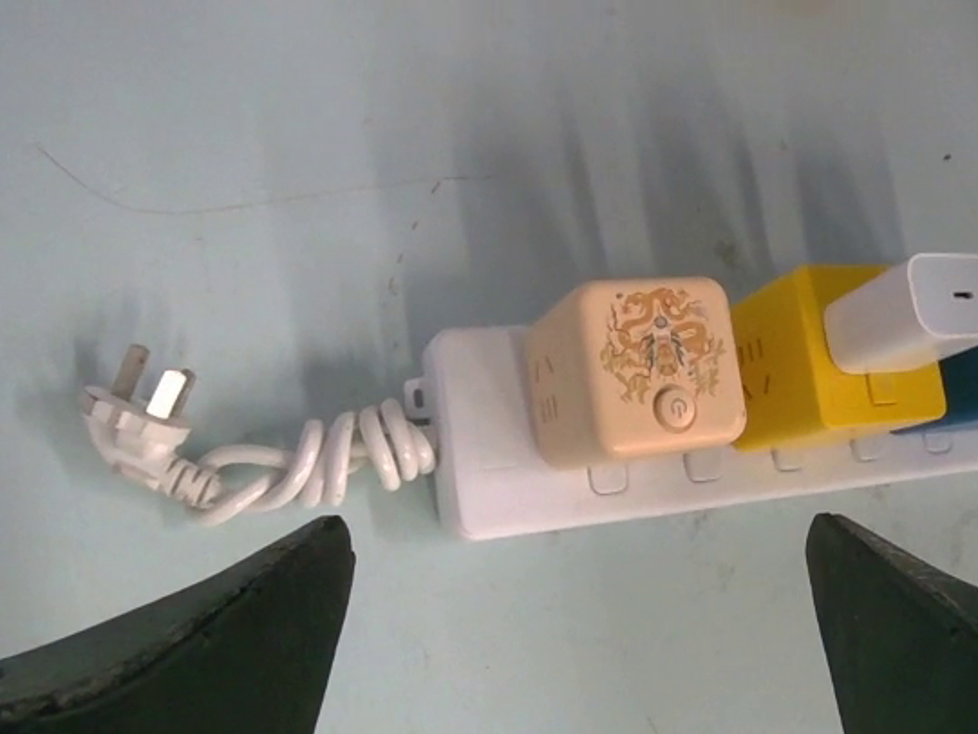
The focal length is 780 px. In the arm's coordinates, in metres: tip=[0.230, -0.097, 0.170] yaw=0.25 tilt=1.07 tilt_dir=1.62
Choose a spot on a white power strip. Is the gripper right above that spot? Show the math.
White power strip: pixel (503, 496)
Where the gripper would land: (440, 541)
Offset right in the picture ≈ 0.017 m
Offset up in the picture ≈ 0.015 m
Picture right, in the arm's axes = (cos(yaw), sin(yaw)) = (cos(0.25), sin(0.25)) = (0.969, 0.247)
Picture up, in the arm's axes = (-sin(yaw), cos(yaw)) = (-0.247, 0.969)
Move = offset right × picture right + offset up × picture up = 0.017 × (0.969, 0.247) + 0.015 × (-0.247, 0.969) = (0.013, 0.019) m
Goal = tip + move = (0.230, -0.097) + (0.013, 0.019) = (0.243, -0.078) m
Distance to move = √(0.013² + 0.019²) = 0.023 m
Lined up (within 0.02 m)? 0.023 ≥ 0.02, so no
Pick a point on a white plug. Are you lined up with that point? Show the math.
White plug: pixel (933, 308)
Where the gripper would land: (440, 541)
Offset right in the picture ≈ 0.127 m
Offset up in the picture ≈ 0.068 m
Picture right, in the arm's axes = (cos(yaw), sin(yaw)) = (cos(0.25), sin(0.25)) = (0.969, 0.247)
Picture up, in the arm's axes = (-sin(yaw), cos(yaw)) = (-0.247, 0.969)
Move = offset right × picture right + offset up × picture up = 0.127 × (0.969, 0.247) + 0.068 × (-0.247, 0.969) = (0.106, 0.097) m
Goal = tip + move = (0.230, -0.097) + (0.106, 0.097) = (0.336, 0.000) m
Distance to move = √(0.106² + 0.097²) = 0.144 m
Lined up (within 0.02 m)? 0.144 ≥ 0.02, so no
